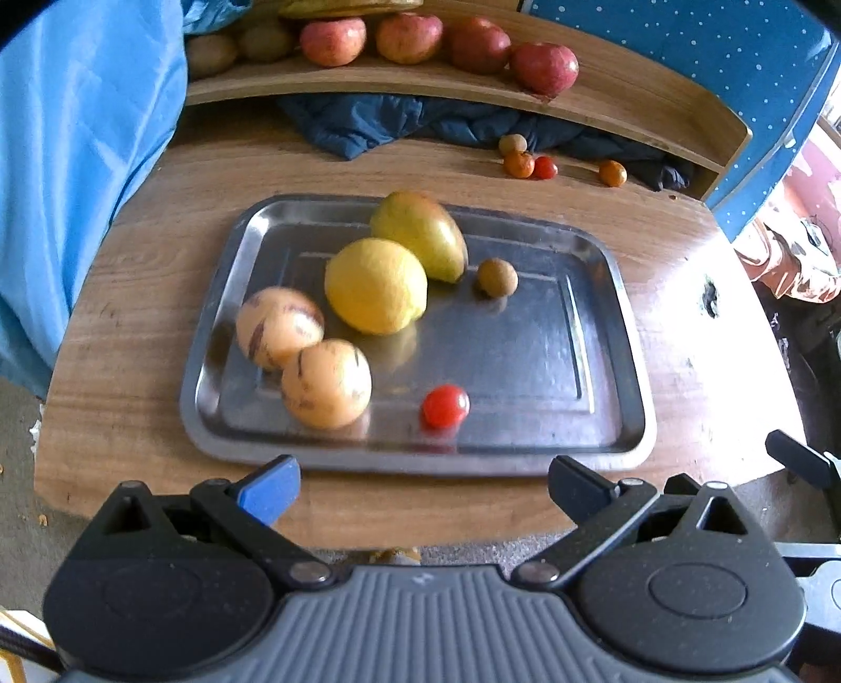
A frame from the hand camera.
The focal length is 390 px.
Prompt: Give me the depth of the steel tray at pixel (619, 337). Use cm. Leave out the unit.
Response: 26.9

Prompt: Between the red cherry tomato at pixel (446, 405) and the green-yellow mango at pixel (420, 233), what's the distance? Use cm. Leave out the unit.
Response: 10.8

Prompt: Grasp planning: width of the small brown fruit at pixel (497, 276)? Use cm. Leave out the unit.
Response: 2.9

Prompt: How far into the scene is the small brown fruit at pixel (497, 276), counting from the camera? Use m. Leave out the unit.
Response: 0.260

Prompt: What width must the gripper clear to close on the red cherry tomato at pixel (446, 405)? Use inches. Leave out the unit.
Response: 1.0

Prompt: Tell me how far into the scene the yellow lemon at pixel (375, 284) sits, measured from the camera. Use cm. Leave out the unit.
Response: 21.1

